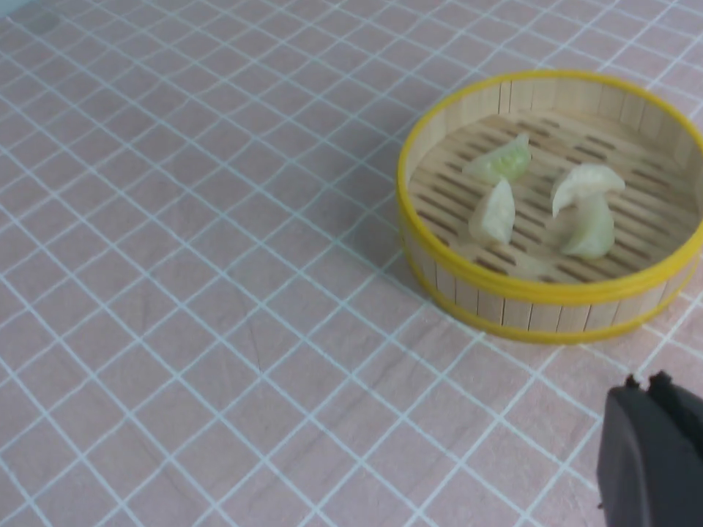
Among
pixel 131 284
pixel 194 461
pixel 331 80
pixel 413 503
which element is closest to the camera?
pixel 413 503

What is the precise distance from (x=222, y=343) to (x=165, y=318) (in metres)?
0.05

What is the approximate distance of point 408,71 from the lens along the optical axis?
2.171 feet

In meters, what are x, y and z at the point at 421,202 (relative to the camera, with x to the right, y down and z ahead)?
(0.054, -0.047, 0.510)

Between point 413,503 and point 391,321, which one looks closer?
point 413,503

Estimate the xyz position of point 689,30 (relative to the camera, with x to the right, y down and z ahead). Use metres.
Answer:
(0.335, -0.231, 0.651)

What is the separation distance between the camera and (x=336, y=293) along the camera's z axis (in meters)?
0.51

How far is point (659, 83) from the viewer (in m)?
0.61

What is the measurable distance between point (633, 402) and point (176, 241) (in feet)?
1.65

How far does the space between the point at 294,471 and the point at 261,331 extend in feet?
0.37

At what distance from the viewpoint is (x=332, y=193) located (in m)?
0.57

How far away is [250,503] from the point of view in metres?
0.42

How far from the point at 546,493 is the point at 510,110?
1.041 feet

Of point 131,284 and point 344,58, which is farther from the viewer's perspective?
point 344,58

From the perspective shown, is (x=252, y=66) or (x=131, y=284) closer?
(x=131, y=284)

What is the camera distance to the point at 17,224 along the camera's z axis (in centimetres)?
60.5

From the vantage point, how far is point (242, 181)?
596mm

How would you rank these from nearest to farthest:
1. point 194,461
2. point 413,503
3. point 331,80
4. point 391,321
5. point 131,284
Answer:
point 413,503, point 194,461, point 391,321, point 131,284, point 331,80

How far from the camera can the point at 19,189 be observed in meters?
0.63

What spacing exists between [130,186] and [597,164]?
0.40 meters

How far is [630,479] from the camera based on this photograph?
84 millimetres

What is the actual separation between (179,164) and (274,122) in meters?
0.10

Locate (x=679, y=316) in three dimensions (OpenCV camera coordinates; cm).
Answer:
(23.0, 3.7, 45.8)
